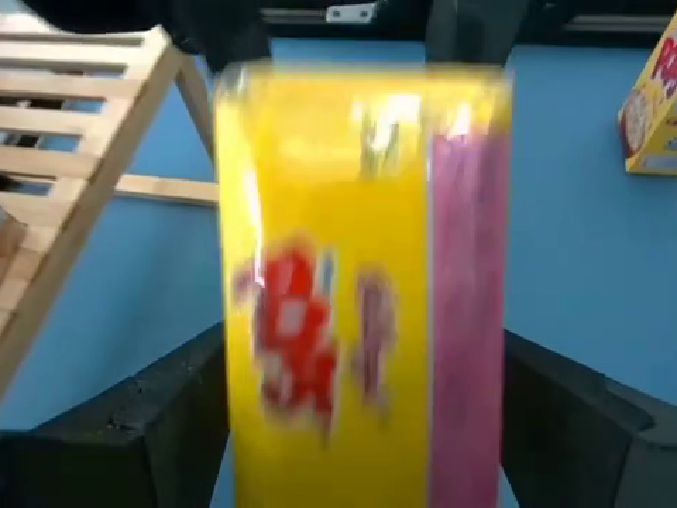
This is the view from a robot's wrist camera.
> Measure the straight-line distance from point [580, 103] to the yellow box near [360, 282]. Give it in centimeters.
44.8
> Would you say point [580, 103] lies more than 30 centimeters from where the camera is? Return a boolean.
true
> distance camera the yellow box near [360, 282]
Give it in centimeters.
7.5
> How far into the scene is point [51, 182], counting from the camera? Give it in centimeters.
23.2
